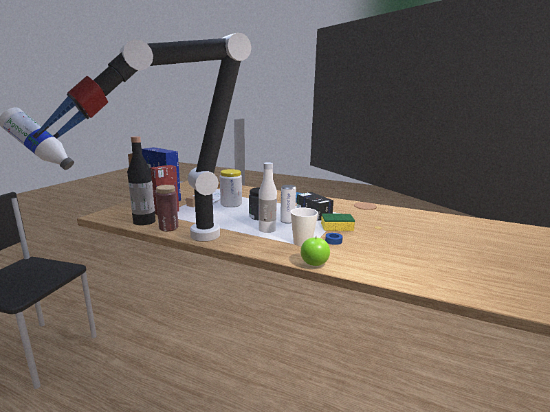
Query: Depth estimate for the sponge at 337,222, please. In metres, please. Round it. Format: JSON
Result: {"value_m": 1.2}
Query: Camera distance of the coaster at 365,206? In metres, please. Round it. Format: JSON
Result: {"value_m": 1.4}
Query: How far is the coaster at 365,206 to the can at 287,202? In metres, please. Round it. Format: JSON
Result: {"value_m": 0.4}
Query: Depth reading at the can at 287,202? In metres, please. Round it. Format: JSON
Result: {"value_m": 1.2}
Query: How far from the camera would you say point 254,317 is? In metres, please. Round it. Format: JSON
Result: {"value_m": 2.2}
